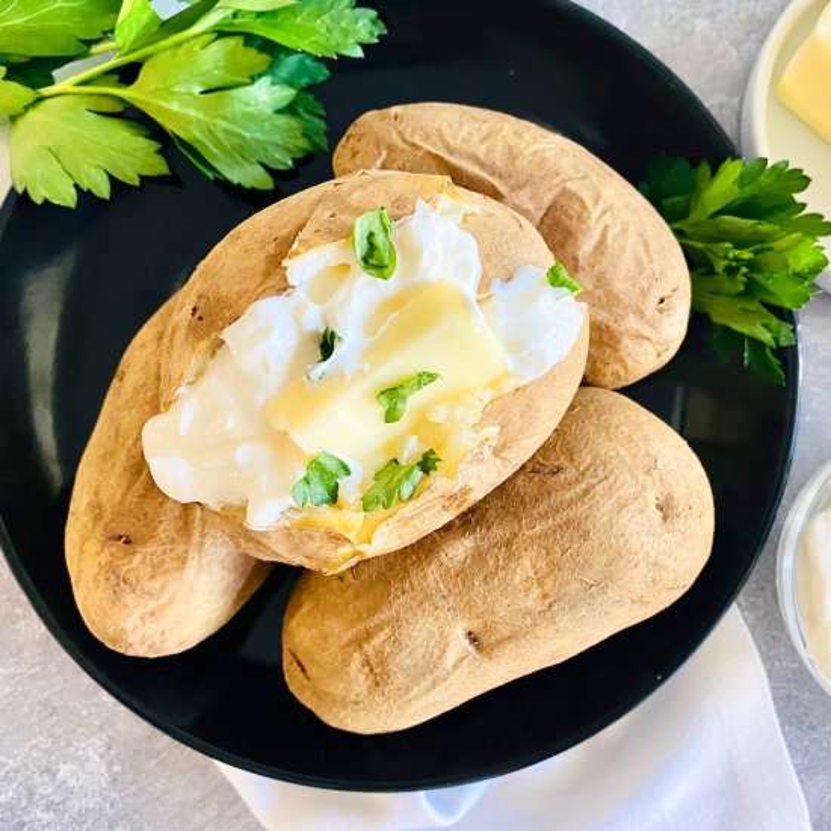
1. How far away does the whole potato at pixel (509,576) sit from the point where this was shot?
44 cm.
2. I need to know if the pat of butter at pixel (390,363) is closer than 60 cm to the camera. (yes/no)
Yes.
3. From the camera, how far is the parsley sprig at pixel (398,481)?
40 cm.
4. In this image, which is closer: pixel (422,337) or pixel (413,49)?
Pixel (422,337).
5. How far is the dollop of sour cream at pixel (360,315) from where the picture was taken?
39 cm.
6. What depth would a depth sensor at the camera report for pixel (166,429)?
41 cm.
